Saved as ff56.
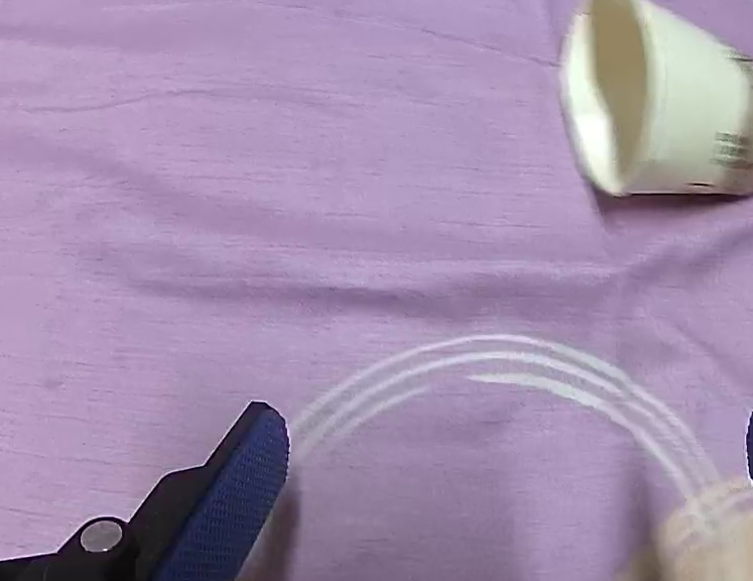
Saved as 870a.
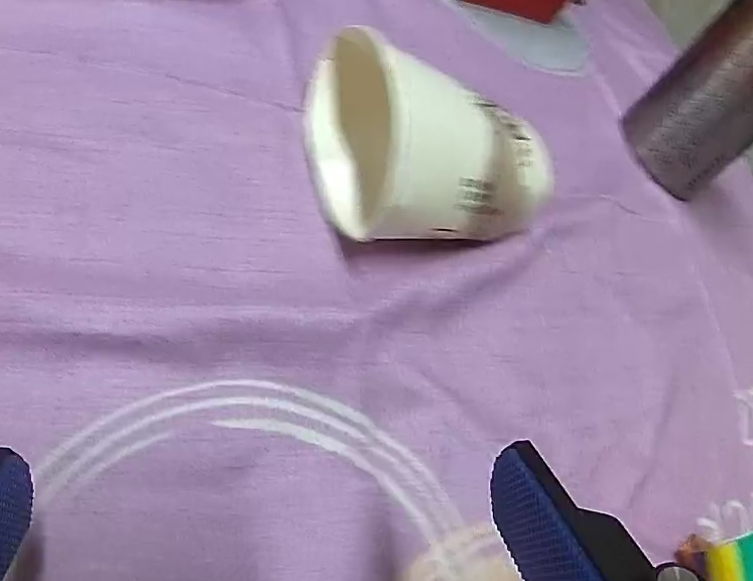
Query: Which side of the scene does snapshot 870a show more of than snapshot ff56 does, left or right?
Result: right
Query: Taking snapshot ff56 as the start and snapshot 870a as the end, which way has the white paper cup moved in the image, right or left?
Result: left
